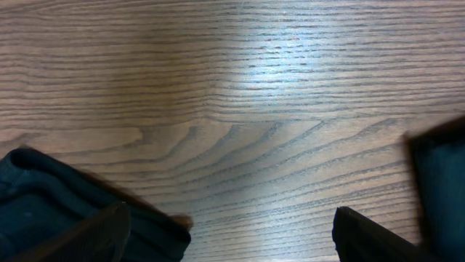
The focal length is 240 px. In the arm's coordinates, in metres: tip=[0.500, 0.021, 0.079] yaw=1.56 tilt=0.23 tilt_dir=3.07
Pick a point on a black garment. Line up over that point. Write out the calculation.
Black garment: pixel (51, 199)
Where the gripper would land: (230, 151)
Error right in the image ≈ -0.131 m
Error up in the image ≈ -0.034 m
Image right, in the arm's axes = (cos(yaw), sin(yaw)) = (cos(1.56), sin(1.56)) = (0.011, 1.000)
Image up, in the arm's axes = (-sin(yaw), cos(yaw)) = (-1.000, 0.011)
Move = error right * image right + error up * image up = -0.131 * (0.011, 1.000) + (-0.034) * (-1.000, 0.011) = (0.033, -0.131) m
New position = tip + move = (0.500, 0.021) + (0.033, -0.131) = (0.533, -0.110) m
Distance to move = sqrt(0.033^2 + (-0.131)^2) = 0.135 m
Already lined up (within 0.02 m)? 0.135 >= 0.02, so no
